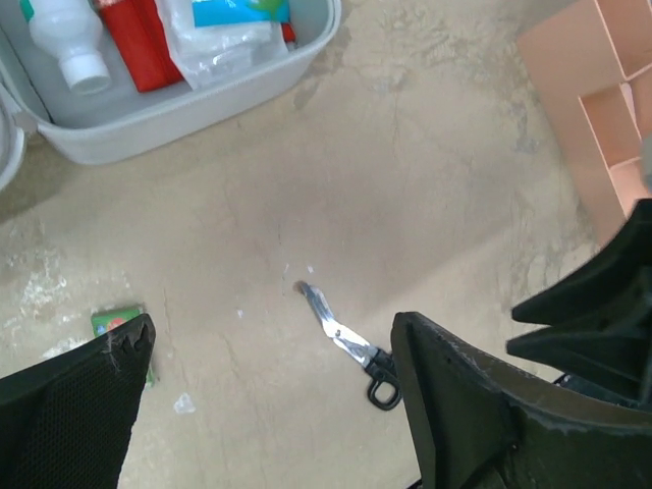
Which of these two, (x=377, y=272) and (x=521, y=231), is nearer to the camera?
(x=377, y=272)

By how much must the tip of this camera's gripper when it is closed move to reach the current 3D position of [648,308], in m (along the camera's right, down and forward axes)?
(0.174, 0.005, 0.075)

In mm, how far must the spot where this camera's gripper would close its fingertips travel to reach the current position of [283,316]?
232

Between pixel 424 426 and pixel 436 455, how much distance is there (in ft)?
0.034

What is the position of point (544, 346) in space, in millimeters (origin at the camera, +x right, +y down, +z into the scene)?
(143, 67, 291)

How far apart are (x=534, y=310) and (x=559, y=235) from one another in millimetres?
213

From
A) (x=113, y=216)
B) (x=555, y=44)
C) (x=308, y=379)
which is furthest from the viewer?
(x=555, y=44)

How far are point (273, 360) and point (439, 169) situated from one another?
0.240 metres

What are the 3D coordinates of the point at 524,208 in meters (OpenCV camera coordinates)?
(0.208, -0.038, 0.471)

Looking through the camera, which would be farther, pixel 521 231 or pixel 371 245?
pixel 521 231

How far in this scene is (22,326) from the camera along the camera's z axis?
1.002 ft

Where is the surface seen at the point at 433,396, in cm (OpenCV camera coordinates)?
(3.0, 4.3, 12.3)

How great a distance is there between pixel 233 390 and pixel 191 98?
9.10 inches

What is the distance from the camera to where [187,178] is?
350mm

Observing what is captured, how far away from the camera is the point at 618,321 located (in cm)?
24.4

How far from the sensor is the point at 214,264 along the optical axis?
356mm

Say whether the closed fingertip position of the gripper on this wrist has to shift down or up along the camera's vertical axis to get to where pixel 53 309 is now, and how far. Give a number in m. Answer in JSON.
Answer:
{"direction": "down", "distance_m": 0.022}

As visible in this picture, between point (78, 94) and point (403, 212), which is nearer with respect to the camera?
point (78, 94)

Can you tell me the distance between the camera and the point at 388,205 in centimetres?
41.4

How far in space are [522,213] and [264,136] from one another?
283 millimetres

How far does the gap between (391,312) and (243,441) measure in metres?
0.173

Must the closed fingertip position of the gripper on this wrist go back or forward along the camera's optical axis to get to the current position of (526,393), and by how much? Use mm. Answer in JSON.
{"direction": "back", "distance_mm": 63}

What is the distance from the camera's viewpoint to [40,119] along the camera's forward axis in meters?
0.241

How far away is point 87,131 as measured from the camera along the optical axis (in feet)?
0.811

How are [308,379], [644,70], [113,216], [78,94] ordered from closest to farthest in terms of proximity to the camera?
[78,94] < [113,216] < [308,379] < [644,70]

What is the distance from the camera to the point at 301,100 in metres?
0.386

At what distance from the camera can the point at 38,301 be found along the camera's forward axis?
309mm
